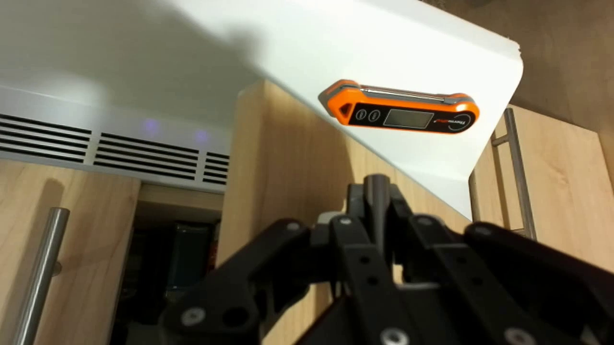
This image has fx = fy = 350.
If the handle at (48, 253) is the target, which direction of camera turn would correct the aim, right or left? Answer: Left
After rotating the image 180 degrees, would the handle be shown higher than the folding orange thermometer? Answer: Yes
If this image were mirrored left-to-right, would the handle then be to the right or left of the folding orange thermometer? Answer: Right
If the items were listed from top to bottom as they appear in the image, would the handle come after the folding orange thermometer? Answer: Yes
